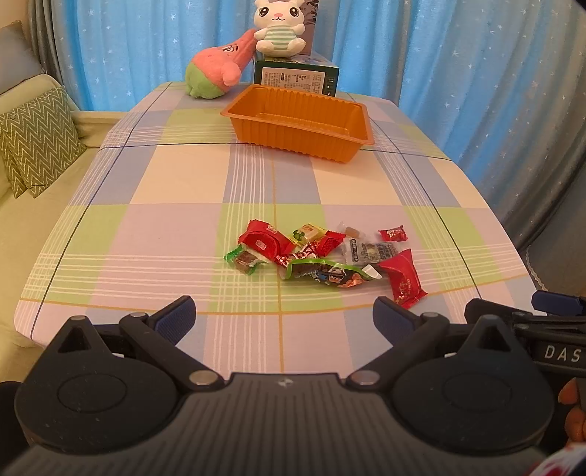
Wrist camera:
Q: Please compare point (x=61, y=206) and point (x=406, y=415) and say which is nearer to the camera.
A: Point (x=406, y=415).
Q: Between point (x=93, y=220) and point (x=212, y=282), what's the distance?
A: 217 mm.
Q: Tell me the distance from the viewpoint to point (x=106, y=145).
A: 457 mm.
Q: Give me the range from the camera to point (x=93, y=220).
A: 329 mm.
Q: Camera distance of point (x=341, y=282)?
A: 306 mm.
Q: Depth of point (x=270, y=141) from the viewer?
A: 479 mm.
